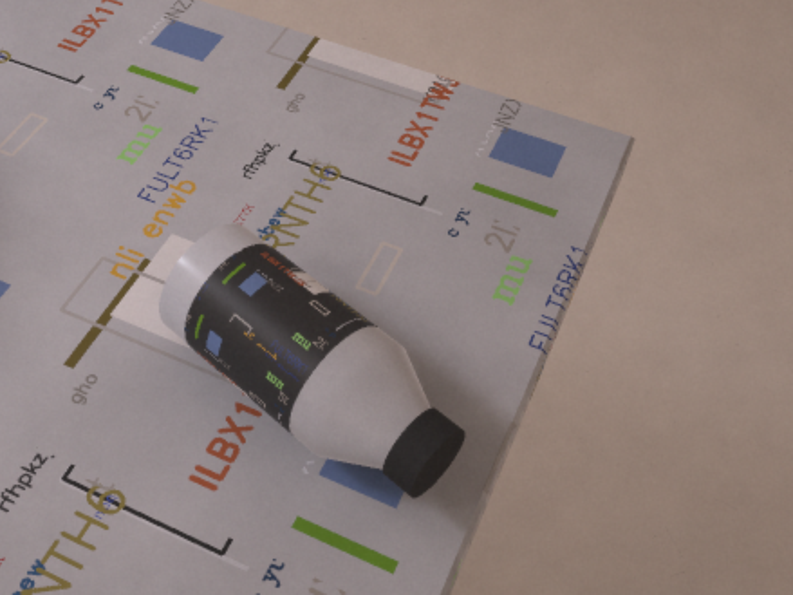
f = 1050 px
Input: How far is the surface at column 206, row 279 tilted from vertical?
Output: 62°
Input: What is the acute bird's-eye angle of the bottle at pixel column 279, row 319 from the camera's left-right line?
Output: 41°
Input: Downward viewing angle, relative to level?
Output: 52°
